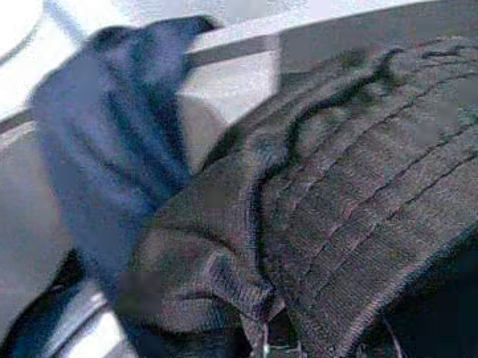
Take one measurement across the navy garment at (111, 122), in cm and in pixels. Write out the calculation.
Physical size ≈ 13.2 cm
Endpoints: (89, 274), (126, 29)
Size in the image = √((126 - 89)² + (274 - 29)²) = 248 px
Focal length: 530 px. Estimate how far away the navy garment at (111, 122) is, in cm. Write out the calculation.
Depth = focal length · physical size / size in the image = 530 · 13.2 / 248 = 28.2 cm
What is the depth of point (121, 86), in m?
0.26
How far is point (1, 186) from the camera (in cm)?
34.0
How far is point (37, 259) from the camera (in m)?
0.36
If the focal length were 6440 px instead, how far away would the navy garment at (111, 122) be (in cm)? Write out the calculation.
Depth = focal length · physical size / size in the image = 6440 · 13.2 / 248 = 342.8 cm
